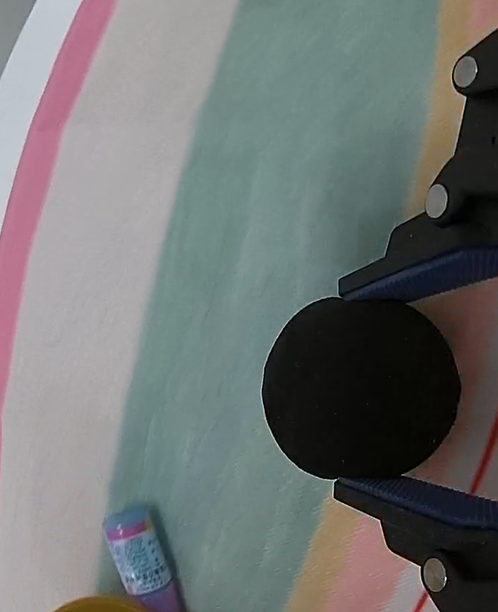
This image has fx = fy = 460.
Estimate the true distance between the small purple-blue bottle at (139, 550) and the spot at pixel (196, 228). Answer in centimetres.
Approximately 12.0 cm
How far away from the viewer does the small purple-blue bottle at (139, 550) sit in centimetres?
Approximately 14.3 cm
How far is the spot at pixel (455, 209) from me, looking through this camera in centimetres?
Approximately 7.5 cm
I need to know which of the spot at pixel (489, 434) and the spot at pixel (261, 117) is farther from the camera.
The spot at pixel (261, 117)
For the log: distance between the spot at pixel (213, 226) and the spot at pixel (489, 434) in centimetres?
Approximately 11.5 cm
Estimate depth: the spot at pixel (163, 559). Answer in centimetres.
Approximately 14.8 cm
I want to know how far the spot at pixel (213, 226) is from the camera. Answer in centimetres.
Approximately 16.3 cm
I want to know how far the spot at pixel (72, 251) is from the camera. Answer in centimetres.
Approximately 19.2 cm
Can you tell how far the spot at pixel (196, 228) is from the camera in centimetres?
Approximately 16.6 cm
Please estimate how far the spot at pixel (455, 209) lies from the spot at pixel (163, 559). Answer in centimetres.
Approximately 15.0 cm
